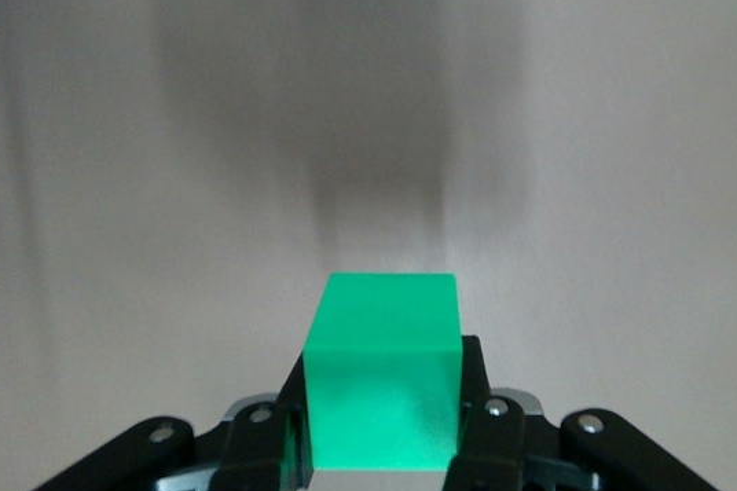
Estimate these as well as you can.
the green cube grip opening ... 4 cm
distance camera to the green cube ... 12 cm
